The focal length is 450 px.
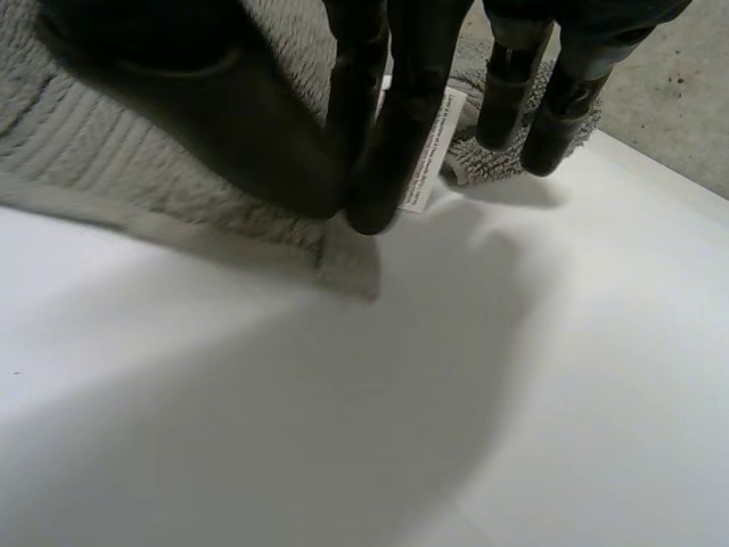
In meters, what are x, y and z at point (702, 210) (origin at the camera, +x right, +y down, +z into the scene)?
(0.314, -0.055, 0.409)

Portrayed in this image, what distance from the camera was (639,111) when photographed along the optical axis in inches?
19.63

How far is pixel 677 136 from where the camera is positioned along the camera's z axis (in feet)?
1.586

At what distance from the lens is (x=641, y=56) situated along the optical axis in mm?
484

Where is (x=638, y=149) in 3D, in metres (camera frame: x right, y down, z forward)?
(0.317, -0.137, 0.508)

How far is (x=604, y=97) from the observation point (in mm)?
517

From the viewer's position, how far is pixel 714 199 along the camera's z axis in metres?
0.438

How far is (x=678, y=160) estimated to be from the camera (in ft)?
1.601

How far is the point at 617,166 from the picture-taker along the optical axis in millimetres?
425

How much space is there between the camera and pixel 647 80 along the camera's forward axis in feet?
1.597

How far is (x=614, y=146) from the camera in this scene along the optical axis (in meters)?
0.464
